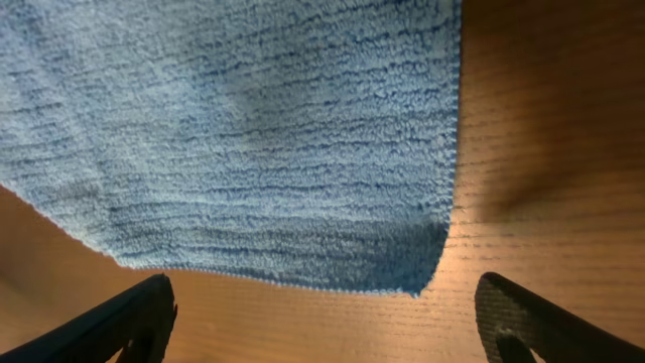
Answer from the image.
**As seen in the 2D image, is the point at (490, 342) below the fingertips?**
yes

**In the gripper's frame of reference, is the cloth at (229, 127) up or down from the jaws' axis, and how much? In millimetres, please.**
up 38

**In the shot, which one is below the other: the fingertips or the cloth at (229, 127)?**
the fingertips

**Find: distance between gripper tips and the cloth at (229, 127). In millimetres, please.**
69

